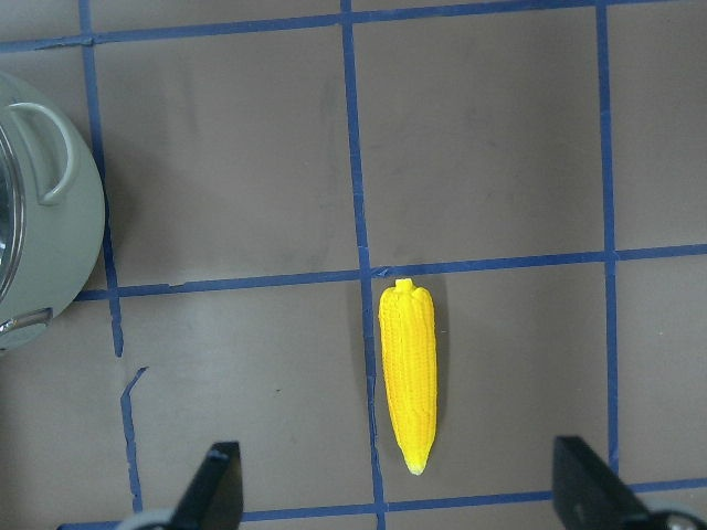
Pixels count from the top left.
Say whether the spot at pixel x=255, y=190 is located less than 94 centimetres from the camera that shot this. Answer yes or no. yes
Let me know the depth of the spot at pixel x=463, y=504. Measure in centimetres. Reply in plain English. The range from the camera to the spot at pixel x=463, y=504 is 52.4 centimetres.
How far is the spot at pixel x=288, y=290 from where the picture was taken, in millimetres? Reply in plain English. The depth of the spot at pixel x=288, y=290 is 500 millimetres.
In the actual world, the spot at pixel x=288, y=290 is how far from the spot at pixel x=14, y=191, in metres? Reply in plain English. distance from the spot at pixel x=288, y=290 to the spot at pixel x=14, y=191 is roughly 0.238 metres
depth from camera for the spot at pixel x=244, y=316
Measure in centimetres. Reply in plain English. From where the picture was taken, the spot at pixel x=244, y=316 is about 50.3 centimetres away.
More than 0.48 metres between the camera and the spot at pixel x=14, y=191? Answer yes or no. no
